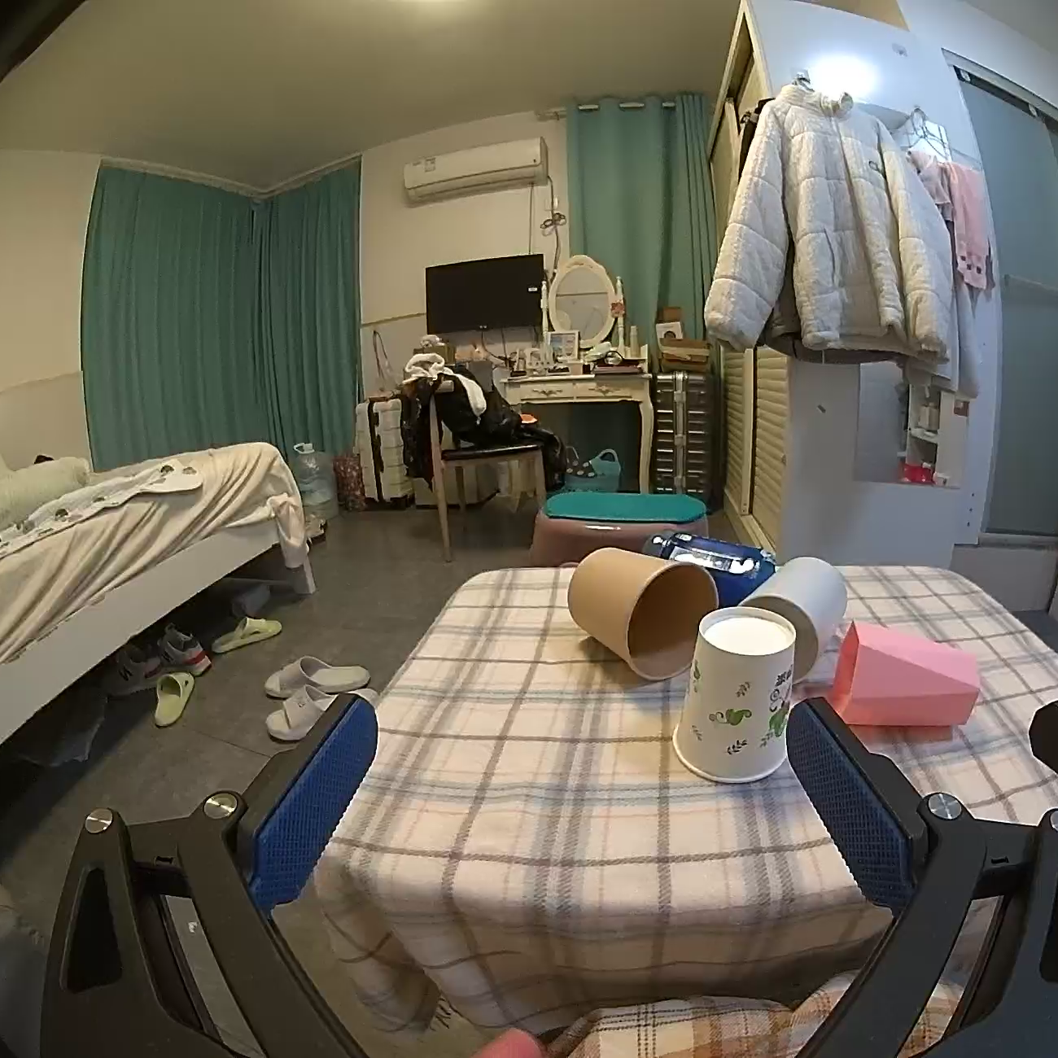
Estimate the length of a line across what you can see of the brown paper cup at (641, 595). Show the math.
Physical size ~ 7.0 cm
Endpoints: (616, 653), (658, 558)
Size in pixels = sqrt((658 - 616)**2 + (653 - 558)**2) = 104 px
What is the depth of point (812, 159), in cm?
81.4
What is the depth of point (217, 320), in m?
2.550
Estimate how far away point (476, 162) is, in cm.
225.8
